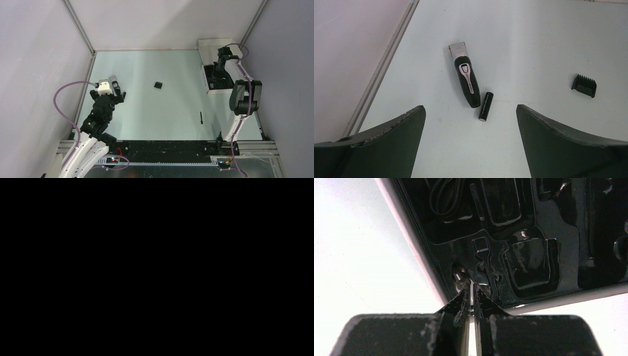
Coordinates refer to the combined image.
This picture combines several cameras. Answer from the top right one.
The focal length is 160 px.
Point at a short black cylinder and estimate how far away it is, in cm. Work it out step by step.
Location: (486, 106)
Edges: (481, 120), (490, 92)
Size in pixels = √((490 - 481)² + (120 - 92)²) = 29 px
Physical size ≈ 6.6 cm
Depth = focal length × physical size / size in pixels = 160 × 6.6 / 29 = 36.4 cm
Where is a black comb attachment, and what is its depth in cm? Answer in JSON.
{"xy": [585, 85], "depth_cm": 37.4}
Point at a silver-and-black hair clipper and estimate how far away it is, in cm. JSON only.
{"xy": [466, 79], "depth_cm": 35.5}
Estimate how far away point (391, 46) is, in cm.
49.8
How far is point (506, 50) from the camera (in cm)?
43.7
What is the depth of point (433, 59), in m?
0.429
